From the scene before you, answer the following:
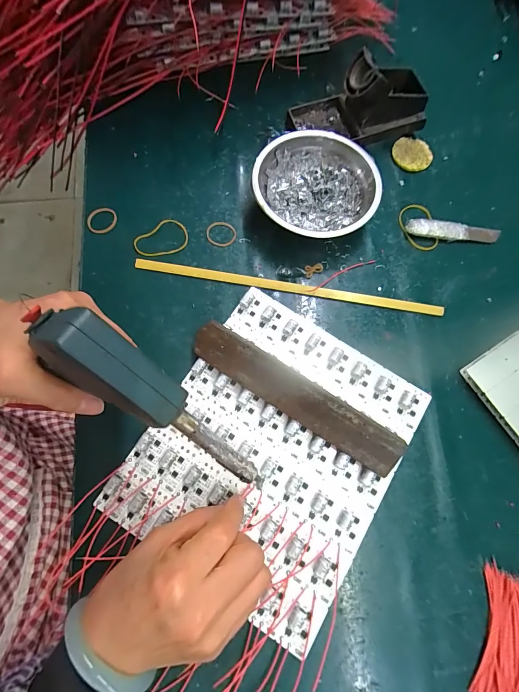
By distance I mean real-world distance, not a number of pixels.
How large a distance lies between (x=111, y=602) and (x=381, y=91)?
489mm

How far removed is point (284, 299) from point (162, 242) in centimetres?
14.1

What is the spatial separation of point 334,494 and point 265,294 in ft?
0.644

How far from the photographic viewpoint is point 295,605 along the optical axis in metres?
0.255

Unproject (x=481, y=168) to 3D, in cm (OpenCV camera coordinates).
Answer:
(26.2, -20.9, 38.5)

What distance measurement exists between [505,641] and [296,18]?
2.104 ft

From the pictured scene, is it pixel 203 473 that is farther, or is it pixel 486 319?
pixel 486 319

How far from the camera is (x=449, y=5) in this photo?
48.6 centimetres

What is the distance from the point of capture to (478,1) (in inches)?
18.91

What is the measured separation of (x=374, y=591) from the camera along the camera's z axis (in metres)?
0.265

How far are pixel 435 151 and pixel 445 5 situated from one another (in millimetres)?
294

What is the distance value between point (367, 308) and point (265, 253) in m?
0.120

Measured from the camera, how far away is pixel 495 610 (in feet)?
0.862

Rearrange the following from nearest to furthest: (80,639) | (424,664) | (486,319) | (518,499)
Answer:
1. (80,639)
2. (424,664)
3. (518,499)
4. (486,319)

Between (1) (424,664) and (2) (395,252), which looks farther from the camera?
(2) (395,252)

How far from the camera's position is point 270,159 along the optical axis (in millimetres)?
345

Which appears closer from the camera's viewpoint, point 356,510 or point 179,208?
point 356,510

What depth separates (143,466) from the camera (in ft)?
0.915

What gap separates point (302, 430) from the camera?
0.967 feet

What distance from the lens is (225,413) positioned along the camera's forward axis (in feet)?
0.971

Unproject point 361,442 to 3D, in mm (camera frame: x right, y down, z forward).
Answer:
(86, 82, 276)

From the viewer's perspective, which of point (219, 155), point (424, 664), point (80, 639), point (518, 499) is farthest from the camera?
point (219, 155)

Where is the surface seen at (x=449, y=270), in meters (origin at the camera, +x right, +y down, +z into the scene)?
(0.204, -0.081, 0.349)
